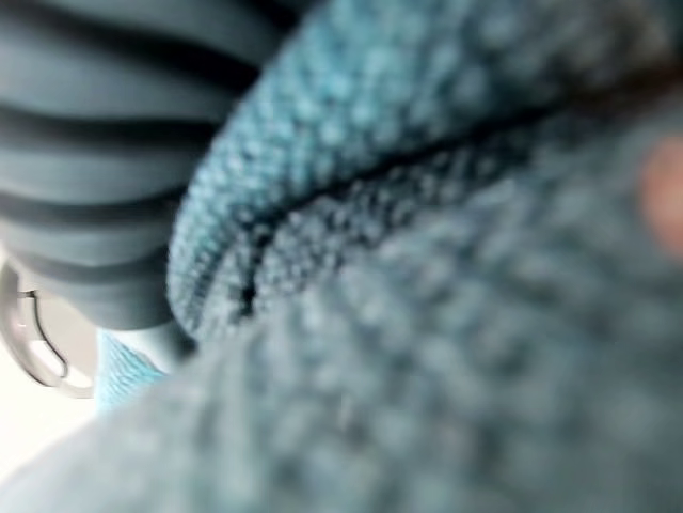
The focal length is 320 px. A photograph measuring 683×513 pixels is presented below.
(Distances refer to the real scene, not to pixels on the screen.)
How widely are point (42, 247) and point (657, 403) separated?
4.37 inches

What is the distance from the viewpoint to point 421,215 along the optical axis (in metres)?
0.06

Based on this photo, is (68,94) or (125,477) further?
(125,477)

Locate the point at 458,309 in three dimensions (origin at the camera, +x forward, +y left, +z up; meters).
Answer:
(0.057, -0.022, -0.007)

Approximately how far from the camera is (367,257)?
2.66 inches

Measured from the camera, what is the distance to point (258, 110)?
6.5cm

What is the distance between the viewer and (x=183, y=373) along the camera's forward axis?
0.263 feet

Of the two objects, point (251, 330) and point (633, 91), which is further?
point (251, 330)

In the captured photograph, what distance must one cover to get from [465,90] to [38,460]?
15.1 centimetres

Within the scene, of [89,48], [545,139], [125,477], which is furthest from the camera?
[125,477]

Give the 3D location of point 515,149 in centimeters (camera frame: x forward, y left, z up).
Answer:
(5.9, -3.4, 2.2)

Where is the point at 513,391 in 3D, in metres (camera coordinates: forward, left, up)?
(0.036, -0.020, -0.014)

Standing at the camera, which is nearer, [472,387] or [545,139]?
[472,387]

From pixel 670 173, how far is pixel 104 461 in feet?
0.45

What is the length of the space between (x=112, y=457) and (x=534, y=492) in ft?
0.33

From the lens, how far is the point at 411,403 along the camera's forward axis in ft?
0.17

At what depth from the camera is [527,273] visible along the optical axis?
0.180ft

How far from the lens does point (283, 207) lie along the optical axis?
0.07m

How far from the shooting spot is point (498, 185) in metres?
0.06

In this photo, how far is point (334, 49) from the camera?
56 mm

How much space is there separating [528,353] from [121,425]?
0.355 ft

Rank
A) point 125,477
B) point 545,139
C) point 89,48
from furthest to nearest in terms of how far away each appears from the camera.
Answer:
point 125,477 → point 545,139 → point 89,48
